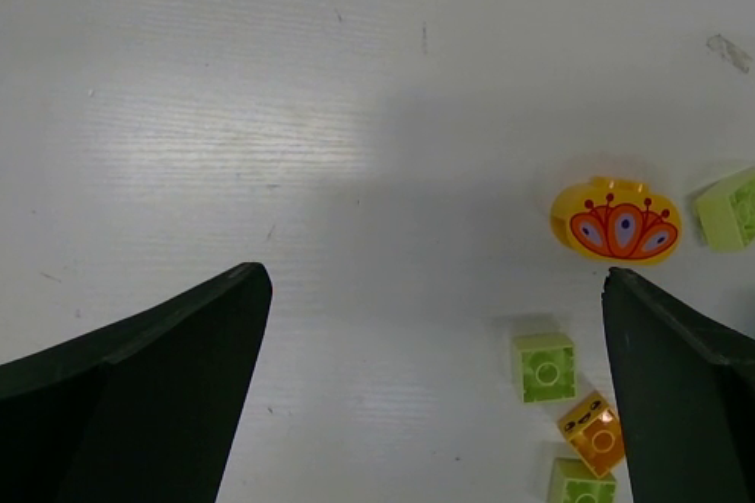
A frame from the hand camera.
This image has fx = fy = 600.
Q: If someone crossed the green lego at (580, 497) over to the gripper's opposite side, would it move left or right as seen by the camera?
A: Left.
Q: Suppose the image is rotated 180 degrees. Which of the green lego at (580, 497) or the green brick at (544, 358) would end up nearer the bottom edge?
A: The green brick.
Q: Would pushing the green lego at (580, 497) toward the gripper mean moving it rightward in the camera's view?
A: No.
